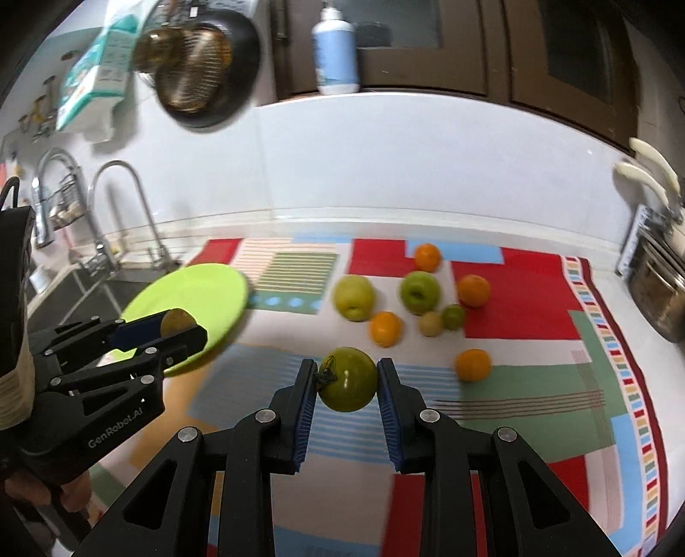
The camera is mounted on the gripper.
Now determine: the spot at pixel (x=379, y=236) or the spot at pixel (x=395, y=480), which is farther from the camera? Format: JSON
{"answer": "spot at pixel (x=379, y=236)"}

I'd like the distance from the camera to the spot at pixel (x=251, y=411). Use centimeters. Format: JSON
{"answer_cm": 21.3}

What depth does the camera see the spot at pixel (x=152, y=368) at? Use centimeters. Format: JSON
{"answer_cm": 10.6}

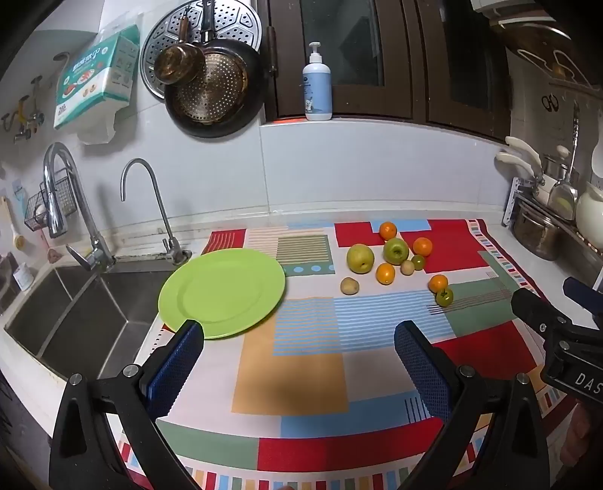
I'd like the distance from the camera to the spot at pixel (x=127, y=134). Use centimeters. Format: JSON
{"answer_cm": 40.1}

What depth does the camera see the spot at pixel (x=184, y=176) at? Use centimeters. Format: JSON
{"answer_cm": 48.1}

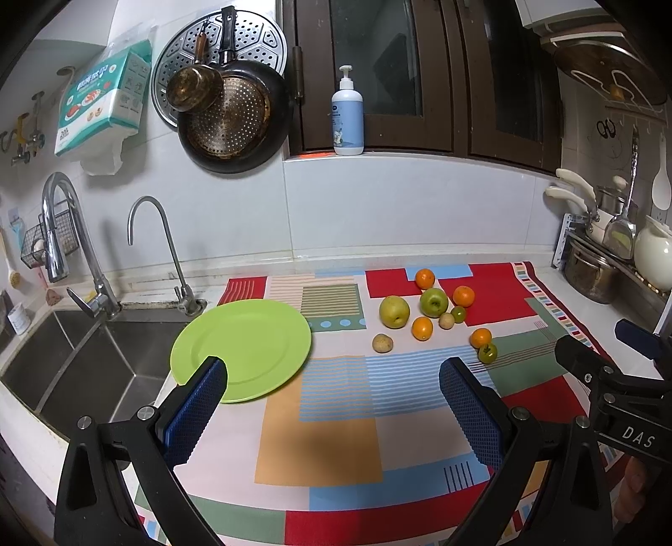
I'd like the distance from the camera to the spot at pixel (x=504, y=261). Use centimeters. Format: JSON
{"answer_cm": 53.7}

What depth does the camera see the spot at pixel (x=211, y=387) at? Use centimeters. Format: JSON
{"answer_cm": 9.0}

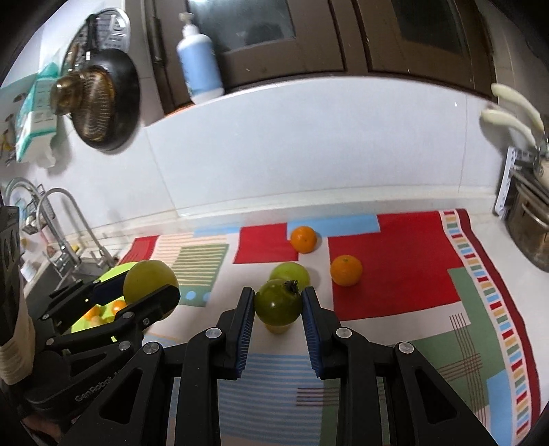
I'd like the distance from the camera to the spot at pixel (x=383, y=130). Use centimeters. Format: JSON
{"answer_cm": 27.3}

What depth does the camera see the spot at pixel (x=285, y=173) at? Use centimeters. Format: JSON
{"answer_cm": 34.1}

